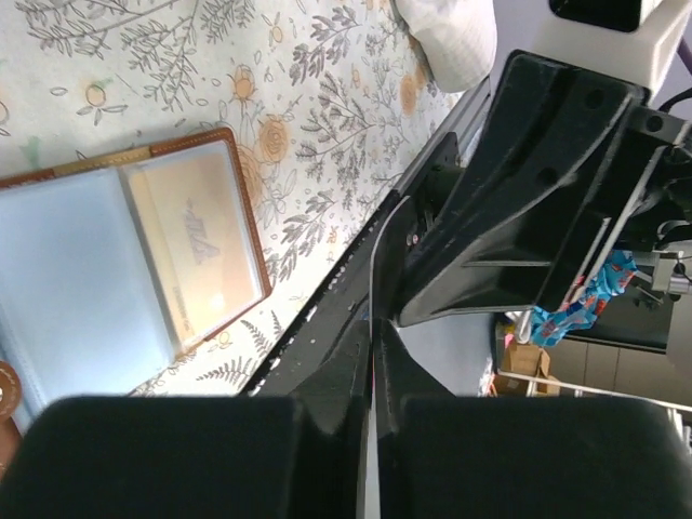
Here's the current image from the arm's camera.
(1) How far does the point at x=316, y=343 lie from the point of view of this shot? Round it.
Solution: ~14 in
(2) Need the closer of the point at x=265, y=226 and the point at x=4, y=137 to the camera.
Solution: the point at x=4, y=137
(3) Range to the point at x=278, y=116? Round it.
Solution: ~12 in
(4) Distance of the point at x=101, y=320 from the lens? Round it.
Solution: ~8 in
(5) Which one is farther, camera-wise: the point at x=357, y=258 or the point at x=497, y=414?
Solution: the point at x=357, y=258
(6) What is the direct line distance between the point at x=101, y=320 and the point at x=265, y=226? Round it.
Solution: ~5 in
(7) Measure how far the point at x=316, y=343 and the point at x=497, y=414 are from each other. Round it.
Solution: ~13 in
